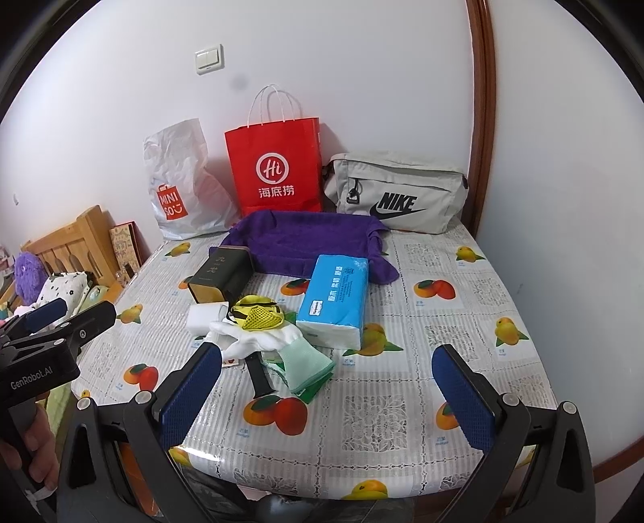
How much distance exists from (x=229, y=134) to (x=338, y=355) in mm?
568

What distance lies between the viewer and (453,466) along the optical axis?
0.645 feet

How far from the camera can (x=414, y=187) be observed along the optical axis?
55.1 centimetres

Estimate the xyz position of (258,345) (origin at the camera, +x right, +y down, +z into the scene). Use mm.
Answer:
(-90, 94, 305)

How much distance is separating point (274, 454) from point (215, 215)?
0.583 meters

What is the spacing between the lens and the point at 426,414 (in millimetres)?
258

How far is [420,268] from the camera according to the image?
489mm

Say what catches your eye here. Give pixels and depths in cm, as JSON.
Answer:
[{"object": "pale green folded cloth", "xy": [308, 364], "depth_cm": 29.6}, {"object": "blue tissue pack", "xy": [336, 304], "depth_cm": 34.2}]

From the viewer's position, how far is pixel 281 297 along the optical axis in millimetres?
444

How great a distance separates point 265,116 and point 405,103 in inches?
15.89

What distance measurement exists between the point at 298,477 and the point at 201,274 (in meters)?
0.361

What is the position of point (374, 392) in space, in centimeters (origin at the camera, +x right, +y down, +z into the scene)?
(6.1, 15.4, 29.3)

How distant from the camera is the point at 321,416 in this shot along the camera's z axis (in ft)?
0.888

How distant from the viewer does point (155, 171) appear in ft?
1.564

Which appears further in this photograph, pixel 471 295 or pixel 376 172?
pixel 376 172

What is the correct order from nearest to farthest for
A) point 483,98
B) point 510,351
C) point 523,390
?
point 523,390 < point 510,351 < point 483,98

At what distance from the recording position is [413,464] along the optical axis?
210 millimetres

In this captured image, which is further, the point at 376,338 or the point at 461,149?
the point at 461,149
